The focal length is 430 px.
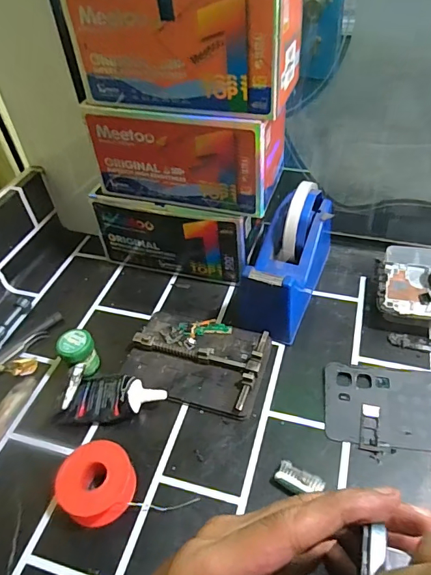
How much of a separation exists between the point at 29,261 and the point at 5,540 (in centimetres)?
31.0

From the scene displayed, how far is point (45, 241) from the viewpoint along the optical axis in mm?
550

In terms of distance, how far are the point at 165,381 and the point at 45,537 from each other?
145mm

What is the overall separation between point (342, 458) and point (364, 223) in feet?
1.04

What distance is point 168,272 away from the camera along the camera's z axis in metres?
0.50

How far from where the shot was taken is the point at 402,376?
381 mm

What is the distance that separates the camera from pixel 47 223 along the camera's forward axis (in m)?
0.55

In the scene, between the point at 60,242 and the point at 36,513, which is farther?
the point at 60,242

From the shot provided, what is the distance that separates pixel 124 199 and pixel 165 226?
5.2cm

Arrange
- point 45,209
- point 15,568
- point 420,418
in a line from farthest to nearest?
point 45,209 > point 420,418 > point 15,568

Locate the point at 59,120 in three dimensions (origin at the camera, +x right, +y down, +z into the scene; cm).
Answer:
(-18.7, -20.1, 51.8)

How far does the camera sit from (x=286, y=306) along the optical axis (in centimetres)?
39.5

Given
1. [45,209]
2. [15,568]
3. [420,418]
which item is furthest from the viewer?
[45,209]

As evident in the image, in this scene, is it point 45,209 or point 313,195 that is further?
point 45,209

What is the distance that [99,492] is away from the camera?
32.1 cm

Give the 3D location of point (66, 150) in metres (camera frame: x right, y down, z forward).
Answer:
(-0.186, -0.173, 0.541)

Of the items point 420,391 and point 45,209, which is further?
point 45,209

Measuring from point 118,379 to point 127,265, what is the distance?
0.566 ft

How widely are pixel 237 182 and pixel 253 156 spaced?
0.03 m

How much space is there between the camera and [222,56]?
0.32 m

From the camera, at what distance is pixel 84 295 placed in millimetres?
495

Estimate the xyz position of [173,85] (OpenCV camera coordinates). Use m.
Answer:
(-0.034, -0.165, 0.348)

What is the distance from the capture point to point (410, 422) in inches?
14.12
